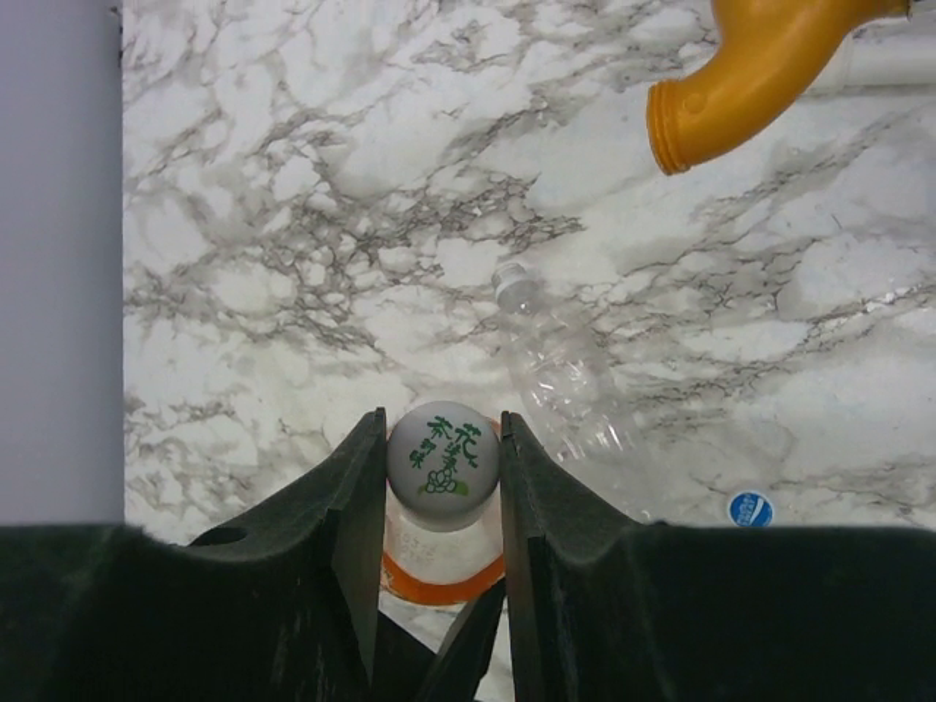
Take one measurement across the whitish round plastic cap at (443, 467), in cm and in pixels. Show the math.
Real size ≈ 3.1 cm
Opposite edges: (443, 401), (443, 530)
Apparent size = 530 − 401 = 129 px
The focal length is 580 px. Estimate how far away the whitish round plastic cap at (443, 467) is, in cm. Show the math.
Depth = focal length × real size ÷ apparent size = 580 × 3.1 ÷ 129 = 13.9 cm
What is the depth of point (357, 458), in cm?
11.0
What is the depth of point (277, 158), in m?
0.56
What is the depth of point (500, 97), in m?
0.46
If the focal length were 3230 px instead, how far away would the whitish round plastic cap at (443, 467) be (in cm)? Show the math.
Depth = focal length × real size ÷ apparent size = 3230 × 3.1 ÷ 129 = 77.6 cm
